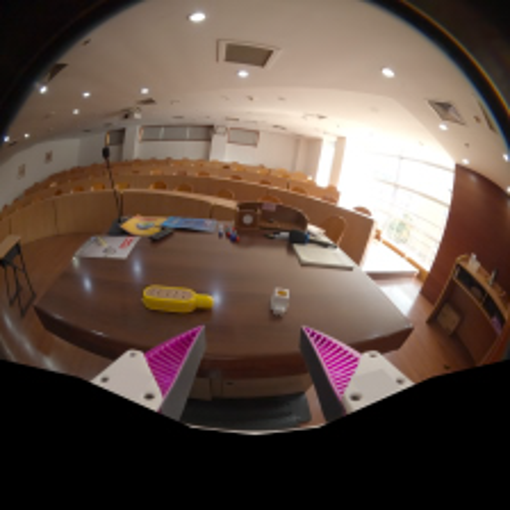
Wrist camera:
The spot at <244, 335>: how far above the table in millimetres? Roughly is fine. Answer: 0 mm
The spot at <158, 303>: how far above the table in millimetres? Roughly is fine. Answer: 24 mm
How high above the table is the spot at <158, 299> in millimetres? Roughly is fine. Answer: 34 mm
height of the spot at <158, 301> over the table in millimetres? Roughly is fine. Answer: 30 mm
